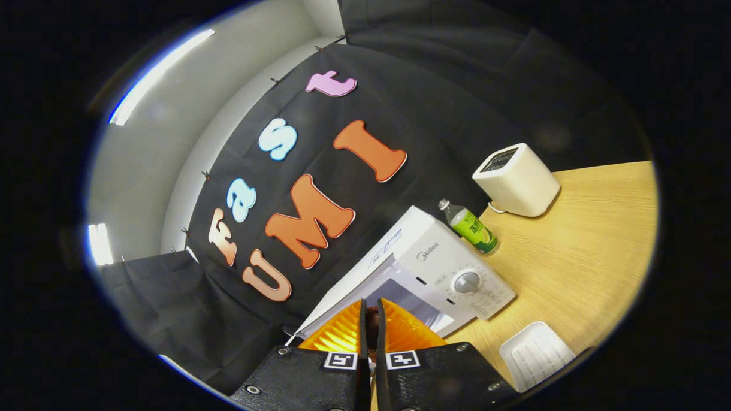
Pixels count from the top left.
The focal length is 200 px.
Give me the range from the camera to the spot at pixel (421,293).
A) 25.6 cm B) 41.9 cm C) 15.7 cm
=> A
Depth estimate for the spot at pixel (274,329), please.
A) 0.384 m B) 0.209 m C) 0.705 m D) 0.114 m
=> C
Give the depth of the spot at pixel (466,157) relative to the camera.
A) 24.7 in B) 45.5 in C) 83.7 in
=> A
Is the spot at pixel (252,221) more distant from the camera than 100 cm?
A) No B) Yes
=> A
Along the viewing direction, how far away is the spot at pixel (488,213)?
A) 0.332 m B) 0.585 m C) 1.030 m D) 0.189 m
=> B
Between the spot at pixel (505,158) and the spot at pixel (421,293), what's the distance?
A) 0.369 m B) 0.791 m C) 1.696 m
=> A
